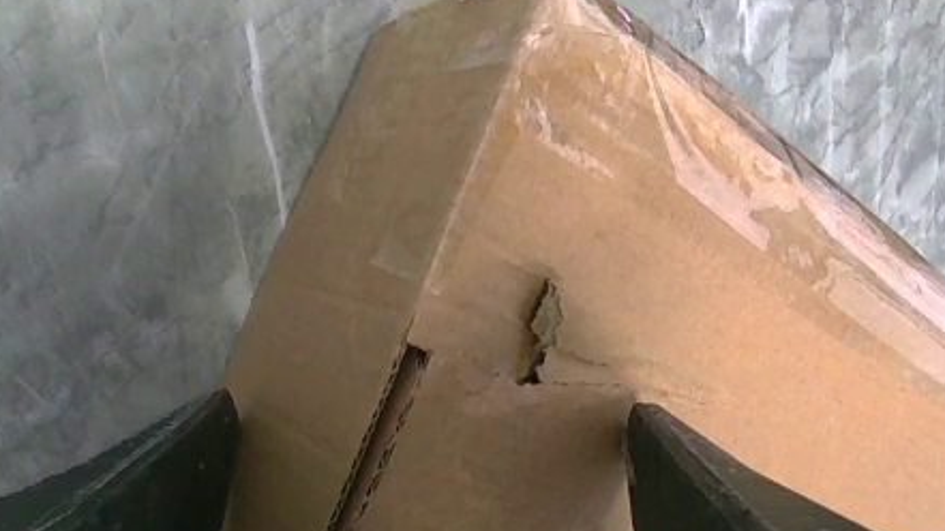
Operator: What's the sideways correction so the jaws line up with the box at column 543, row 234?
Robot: 18 mm to the right.
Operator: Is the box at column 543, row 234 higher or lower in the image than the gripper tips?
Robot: Higher.
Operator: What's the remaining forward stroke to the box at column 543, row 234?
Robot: 14 mm.
